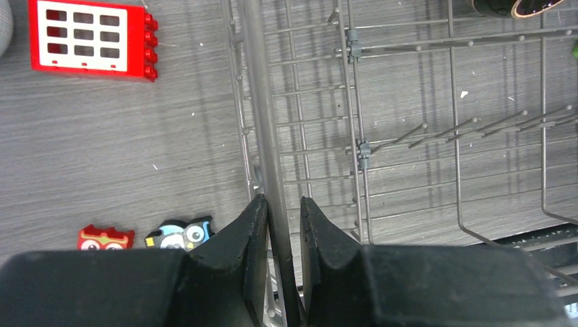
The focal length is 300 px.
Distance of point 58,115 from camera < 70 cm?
Yes
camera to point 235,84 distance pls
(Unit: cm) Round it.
31 cm
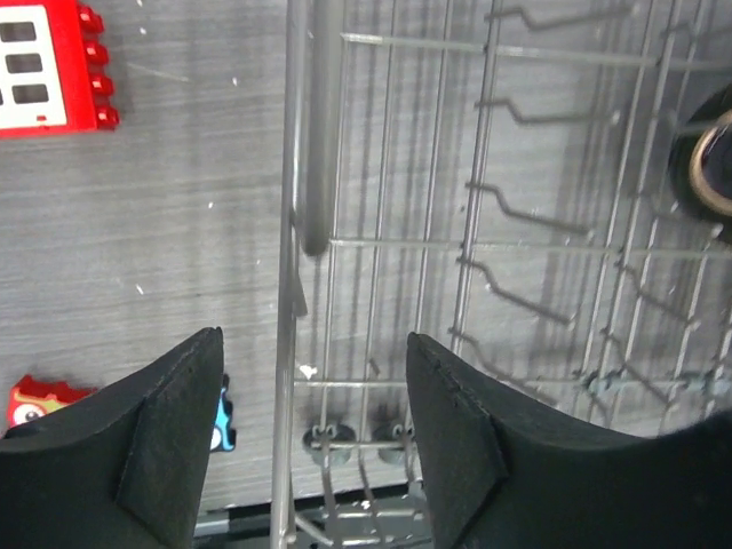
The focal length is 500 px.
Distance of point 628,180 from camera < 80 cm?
Yes
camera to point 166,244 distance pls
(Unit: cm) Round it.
29 cm
